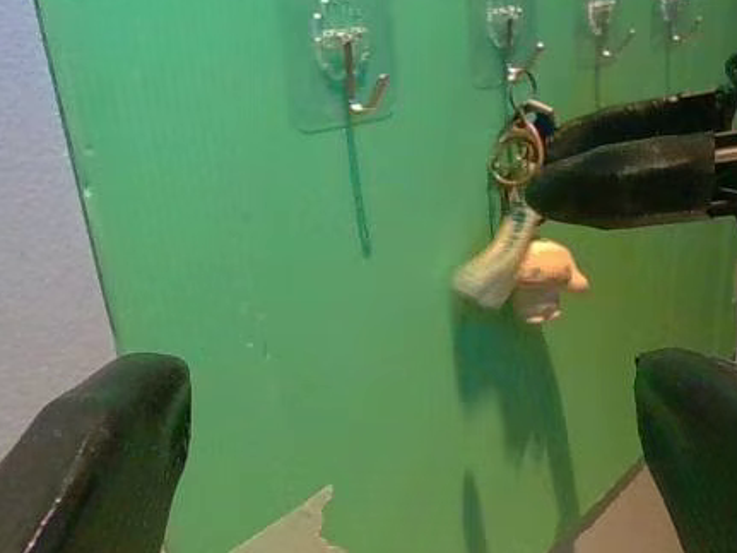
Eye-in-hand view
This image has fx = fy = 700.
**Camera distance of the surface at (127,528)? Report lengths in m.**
About 0.072 m.

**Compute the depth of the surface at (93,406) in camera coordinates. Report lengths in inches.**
Approximately 2.8 in.

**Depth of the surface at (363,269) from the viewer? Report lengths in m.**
The depth is 0.268 m.

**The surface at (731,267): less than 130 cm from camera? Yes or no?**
yes

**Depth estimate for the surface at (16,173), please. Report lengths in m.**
It's roughly 0.178 m from the lens.

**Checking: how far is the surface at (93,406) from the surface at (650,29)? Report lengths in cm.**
The distance is about 41.0 cm.

